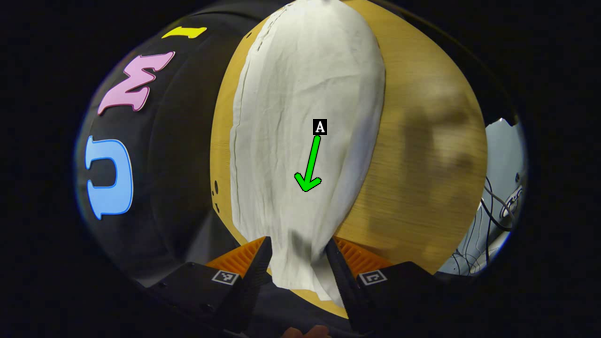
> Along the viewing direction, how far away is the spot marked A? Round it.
From the viewpoint of this photo, the spot marked A is 16 centimetres away.
